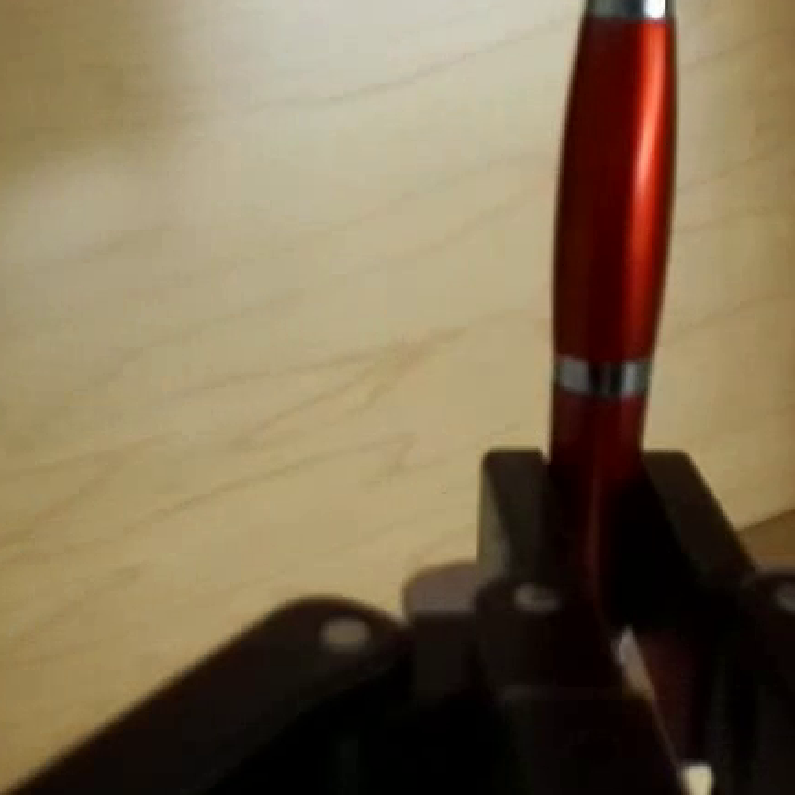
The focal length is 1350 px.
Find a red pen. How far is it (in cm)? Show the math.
Position in the image: (617, 103)
Endpoints: (557, 224), (668, 234)
Apparent span = sqrt((668 - 557)^2 + (234 - 224)^2) = 111 px
True span ≈ 1.3 cm
Distance = focal length * true span / apparent span = 1350 * 1.3 / 111 = 15.8 cm
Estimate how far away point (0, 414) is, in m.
0.33
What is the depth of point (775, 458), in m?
0.40
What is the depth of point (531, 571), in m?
0.14
